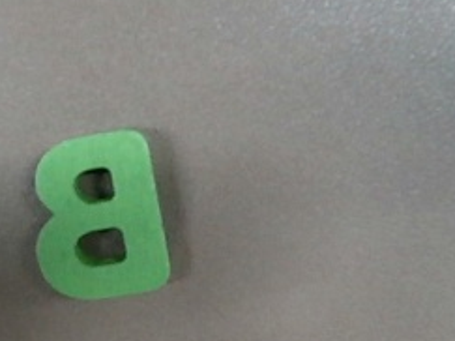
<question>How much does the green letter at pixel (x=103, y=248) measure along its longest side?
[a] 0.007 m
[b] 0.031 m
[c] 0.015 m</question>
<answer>[b]</answer>
